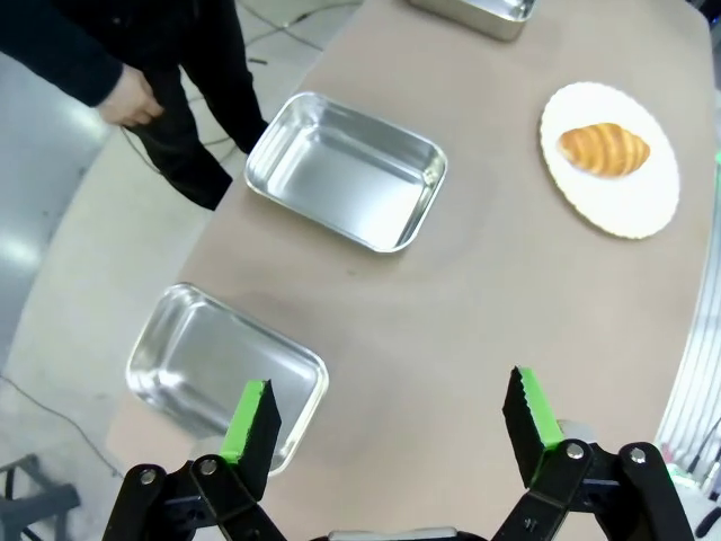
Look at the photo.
Based on this photo, what's the distance between the spot at <328, 154> and the bread at <604, 147>? In cm, please. A rough figure will do. Number only. 33
Check which of the spot at <676, 91> and the spot at <589, 309> is farther from the camera. spot at <676, 91>
How far back from the lens is the bread at <604, 147>? In cm, please. A rough figure will do. Number only. 41
How far from the camera would you say the spot at <524, 207> is? In cm, please. A rough figure will do. Number only. 44
Depth to the spot at <272, 258>, please. In cm, please. A rough figure will do. Number only. 43
What distance separates the spot at <433, 405> from the camera? In cm, please. A rough figure will do. Number only. 40
